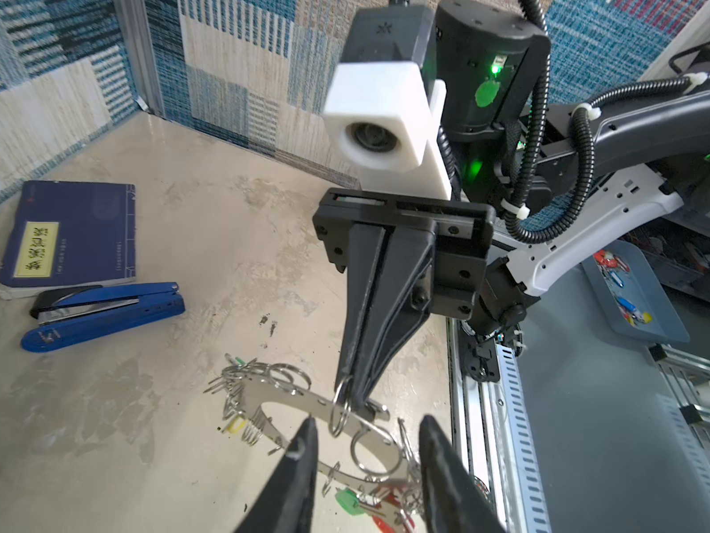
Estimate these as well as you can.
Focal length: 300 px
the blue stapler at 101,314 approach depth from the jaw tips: 0.24 metres.
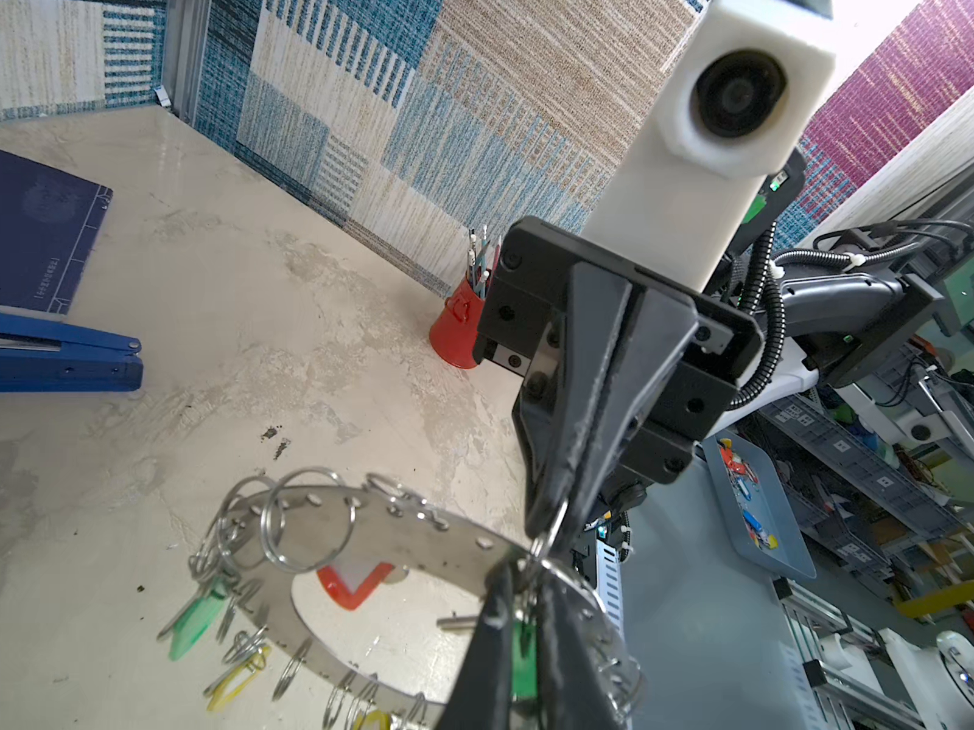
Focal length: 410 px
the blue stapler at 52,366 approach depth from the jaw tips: 0.22 metres.
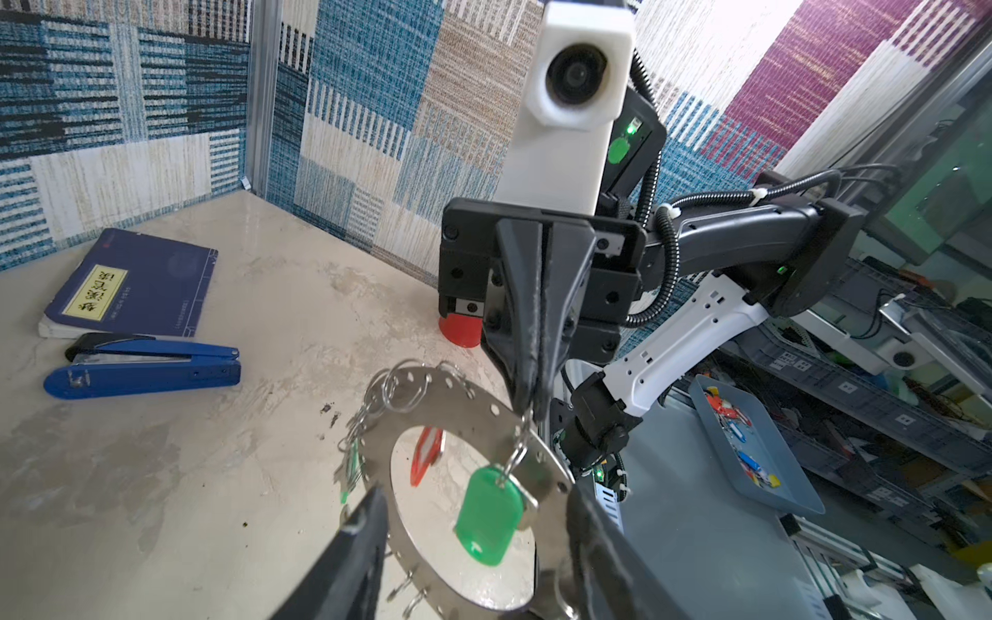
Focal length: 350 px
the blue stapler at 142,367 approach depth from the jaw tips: 0.24 metres.
